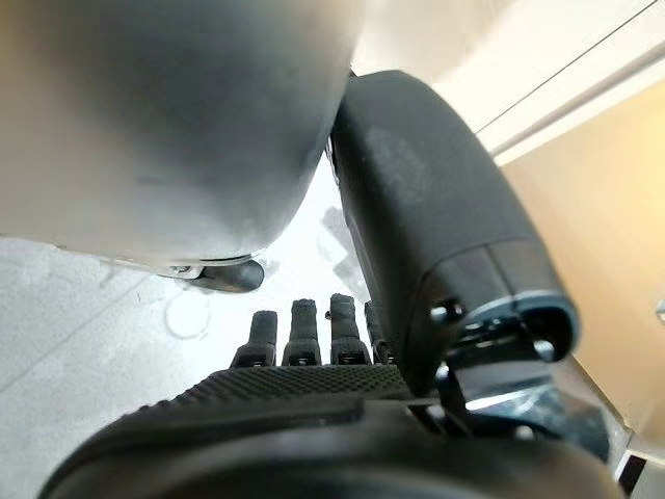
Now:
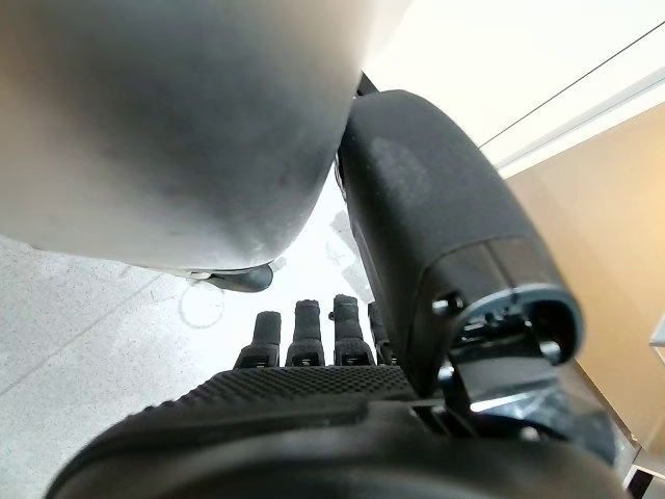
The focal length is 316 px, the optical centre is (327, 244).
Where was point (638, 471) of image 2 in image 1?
[631, 456]
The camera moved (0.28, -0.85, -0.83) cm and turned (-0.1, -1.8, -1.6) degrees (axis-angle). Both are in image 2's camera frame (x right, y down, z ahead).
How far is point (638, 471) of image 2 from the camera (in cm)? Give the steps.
Same point in image 1: (631, 456)
Lens distortion: too large to triangulate
Estimated depth ≈ 74.6 cm
